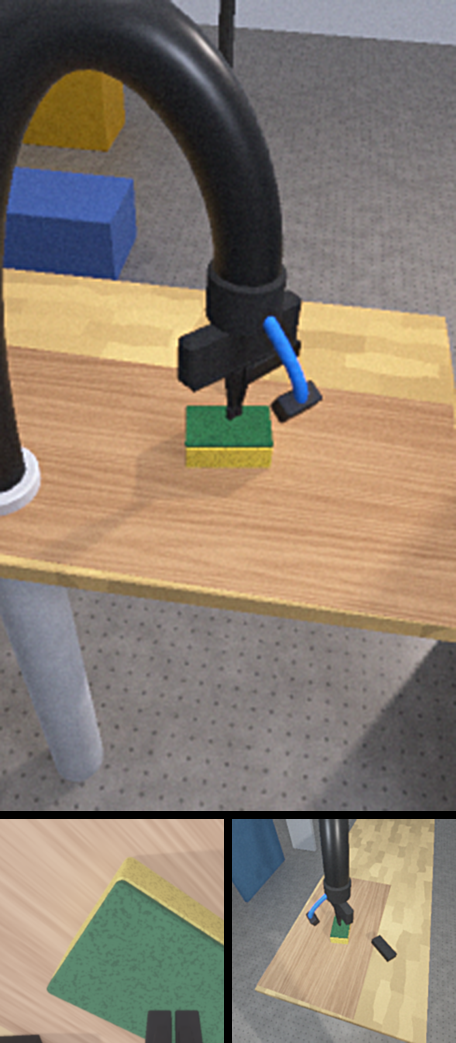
From this vantage point, how far off is the sponge seen at <170, 965>, in centimetres? Leave out the unit.
=> 11.0
From this vantage point, how far off is point <102, 840>, in centimetres? Leave out the unit.
=> 13.0
From this vantage point, how far off is point <194, 1006>, in centimetres? Leave out the unit.
=> 11.9
From this vantage point, how far off is point <28, 909>, in centimetres? Leave out the unit.
=> 15.4
From this vantage point, how far off is point <57, 962>, in centimetres? Leave out the unit.
=> 17.0
From this vantage point, how far off is point <42, 844>, in centimetres? Leave out the unit.
=> 13.5
